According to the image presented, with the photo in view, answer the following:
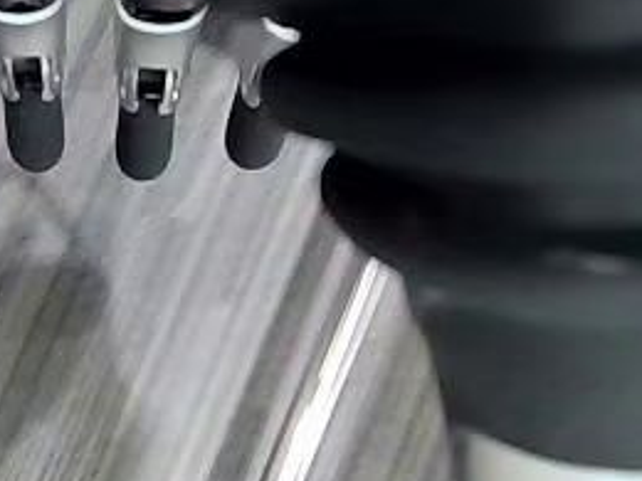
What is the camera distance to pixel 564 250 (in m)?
0.07

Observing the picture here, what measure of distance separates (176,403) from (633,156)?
570 mm

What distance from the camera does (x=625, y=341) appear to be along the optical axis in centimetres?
8.0

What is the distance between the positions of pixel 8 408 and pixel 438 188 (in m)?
0.54

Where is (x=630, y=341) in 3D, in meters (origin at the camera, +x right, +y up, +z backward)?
(0.028, -0.010, -0.080)

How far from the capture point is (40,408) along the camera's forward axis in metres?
0.55

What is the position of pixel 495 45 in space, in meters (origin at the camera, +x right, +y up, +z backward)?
(0.013, 0.015, -0.065)

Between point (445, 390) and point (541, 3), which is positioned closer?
point (541, 3)

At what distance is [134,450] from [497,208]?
1.850ft

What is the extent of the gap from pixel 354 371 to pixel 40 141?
18.30 inches

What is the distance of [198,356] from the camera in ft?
2.00

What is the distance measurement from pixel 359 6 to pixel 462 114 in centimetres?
1.3

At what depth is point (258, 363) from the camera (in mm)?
634

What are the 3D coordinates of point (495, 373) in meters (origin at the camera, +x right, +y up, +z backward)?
(0.018, -0.015, -0.088)

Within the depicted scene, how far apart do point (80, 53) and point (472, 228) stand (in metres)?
0.55

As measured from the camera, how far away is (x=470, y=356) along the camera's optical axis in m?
0.09

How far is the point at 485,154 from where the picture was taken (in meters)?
0.07

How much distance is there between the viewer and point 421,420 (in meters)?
0.70

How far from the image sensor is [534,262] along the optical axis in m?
0.07
